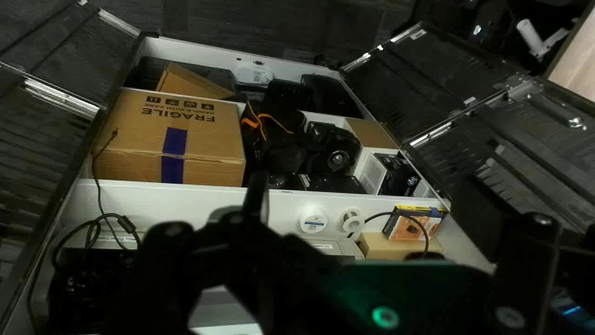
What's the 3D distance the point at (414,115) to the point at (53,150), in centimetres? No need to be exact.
98 centimetres.
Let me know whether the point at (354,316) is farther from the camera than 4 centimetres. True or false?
True.
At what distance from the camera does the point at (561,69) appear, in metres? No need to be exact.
1.14 metres.
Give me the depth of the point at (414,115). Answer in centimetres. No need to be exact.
113 centimetres.
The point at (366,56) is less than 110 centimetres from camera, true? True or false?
False.
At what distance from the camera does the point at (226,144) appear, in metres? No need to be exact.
0.87 metres.
